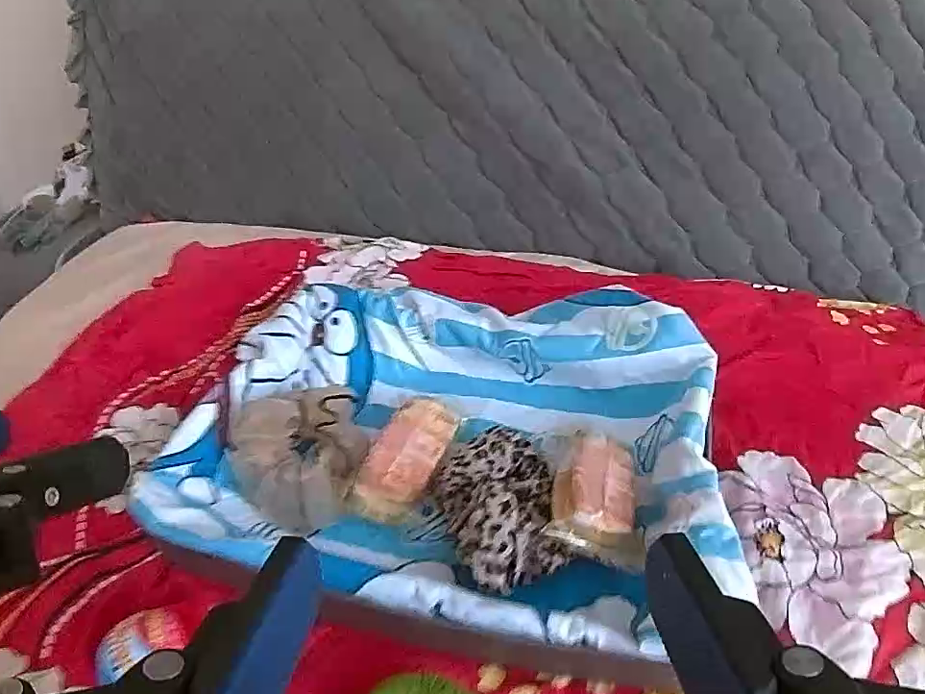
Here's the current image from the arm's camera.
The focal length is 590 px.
**Question:** If I want to set a napkin beside the leopard scrunchie at 503,508 on the side away from the beige scrunchie at 297,455, which side of the leopard scrunchie at 503,508 is that in the image, right or left?
**Answer:** right

**Question:** If a strip of tape covers one side edge of the picture far enough to hide the leopard scrunchie at 503,508 but not the beige scrunchie at 297,455, which edge is it on: left or right?
**Answer:** right

